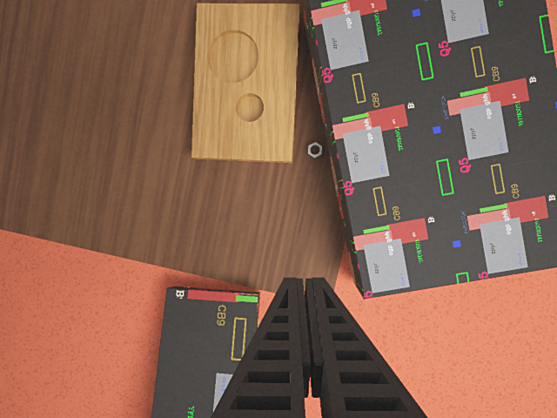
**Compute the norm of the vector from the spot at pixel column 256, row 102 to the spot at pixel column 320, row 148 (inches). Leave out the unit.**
2

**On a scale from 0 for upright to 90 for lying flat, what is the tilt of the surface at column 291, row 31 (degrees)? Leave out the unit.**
90

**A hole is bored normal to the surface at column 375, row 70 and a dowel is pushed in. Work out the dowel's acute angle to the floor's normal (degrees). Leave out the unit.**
0

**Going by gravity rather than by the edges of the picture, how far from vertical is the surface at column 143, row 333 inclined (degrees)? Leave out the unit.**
90

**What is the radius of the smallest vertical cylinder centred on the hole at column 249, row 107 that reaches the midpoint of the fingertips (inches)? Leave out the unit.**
4

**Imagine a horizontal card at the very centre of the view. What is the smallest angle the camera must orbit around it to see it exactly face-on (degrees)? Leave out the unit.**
5

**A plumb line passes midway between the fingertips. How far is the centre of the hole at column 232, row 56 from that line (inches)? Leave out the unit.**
5

